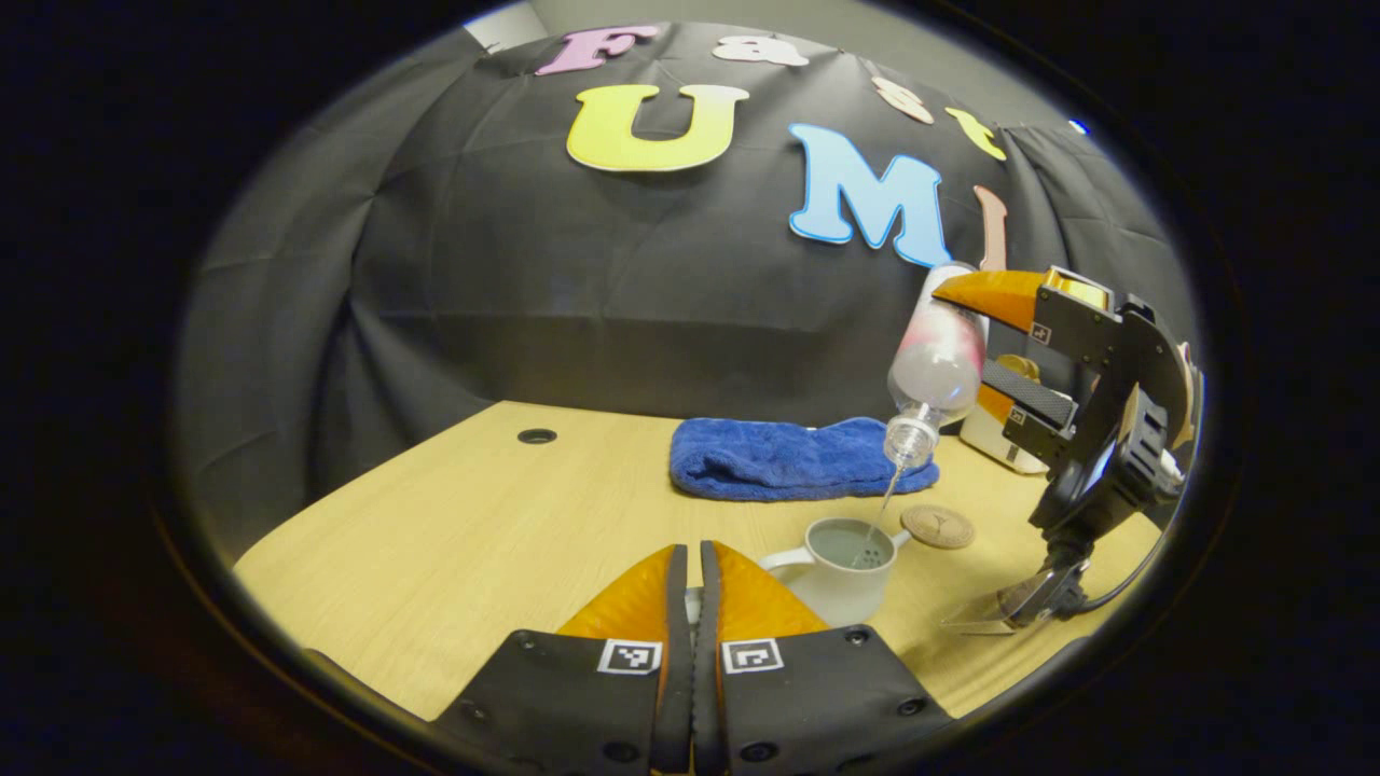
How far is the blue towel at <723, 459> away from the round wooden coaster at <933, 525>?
roughly 10.2 in
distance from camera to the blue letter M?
roughly 19.5 in
